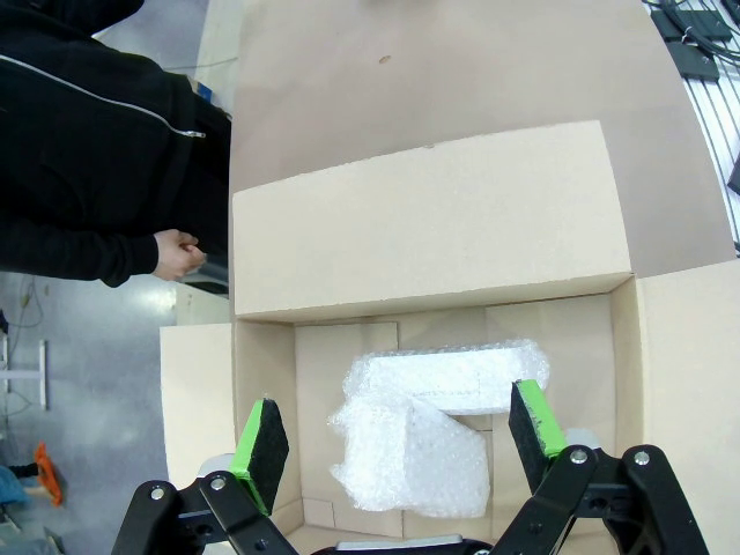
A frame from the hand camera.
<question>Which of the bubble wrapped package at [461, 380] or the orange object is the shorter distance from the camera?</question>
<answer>That would be the bubble wrapped package.</answer>
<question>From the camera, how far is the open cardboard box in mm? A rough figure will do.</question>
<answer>The camera is 294 mm from the open cardboard box.</answer>
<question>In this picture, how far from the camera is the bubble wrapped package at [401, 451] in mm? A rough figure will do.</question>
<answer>The camera is 264 mm from the bubble wrapped package at [401, 451].</answer>
